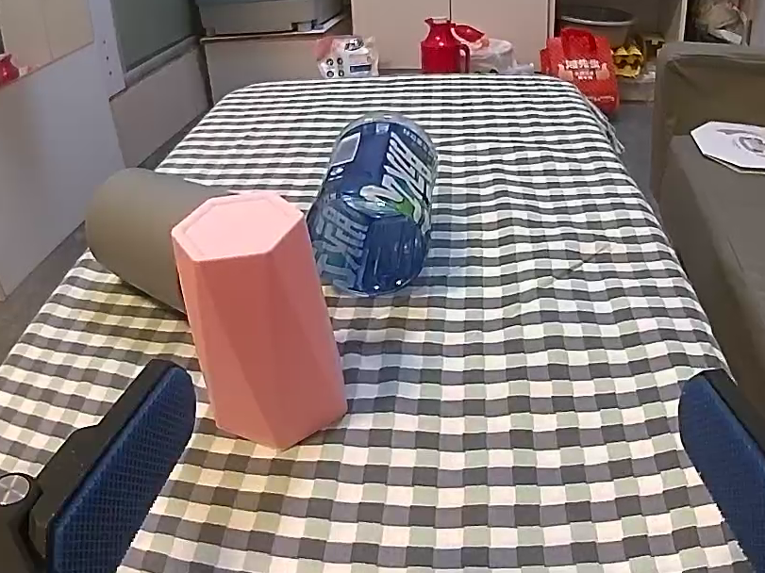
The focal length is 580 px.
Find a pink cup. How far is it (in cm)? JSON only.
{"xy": [261, 317], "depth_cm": 20.4}
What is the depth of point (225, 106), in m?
0.598
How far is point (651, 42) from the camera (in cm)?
203.4
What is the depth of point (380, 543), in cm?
18.9
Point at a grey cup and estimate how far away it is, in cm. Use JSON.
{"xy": [139, 237], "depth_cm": 27.9}
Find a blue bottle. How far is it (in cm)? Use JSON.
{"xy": [379, 204], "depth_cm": 28.9}
